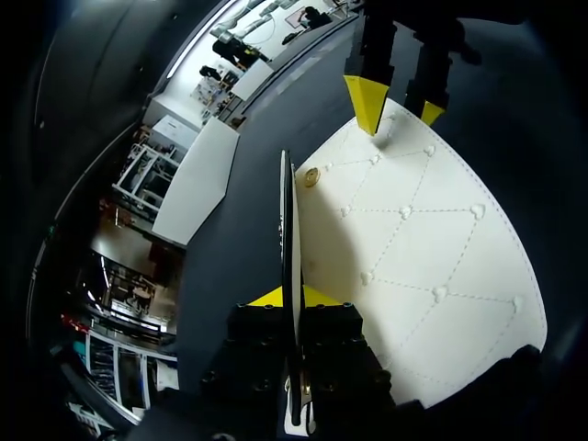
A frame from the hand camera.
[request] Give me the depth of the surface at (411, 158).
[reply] 0.110 m from the camera.
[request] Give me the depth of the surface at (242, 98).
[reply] 1.223 m from the camera.
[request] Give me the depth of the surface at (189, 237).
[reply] 0.606 m from the camera.
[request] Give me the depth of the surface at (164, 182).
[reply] 3.083 m from the camera.
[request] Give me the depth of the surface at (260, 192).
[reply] 0.352 m from the camera.
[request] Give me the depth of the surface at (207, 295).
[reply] 0.353 m from the camera.
